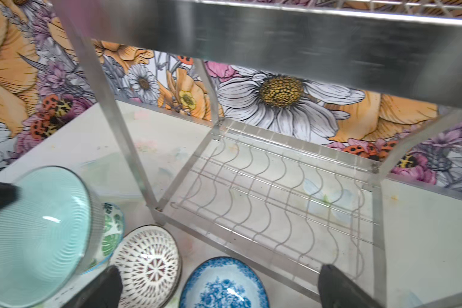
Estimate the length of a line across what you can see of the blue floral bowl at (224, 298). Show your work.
Real span ~ 11.4 cm
Opposite edges: (180, 293), (266, 293)
Apparent span = 266 - 180 = 86 px
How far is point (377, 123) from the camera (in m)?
0.445
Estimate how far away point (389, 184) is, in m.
0.460
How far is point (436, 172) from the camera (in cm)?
45.9
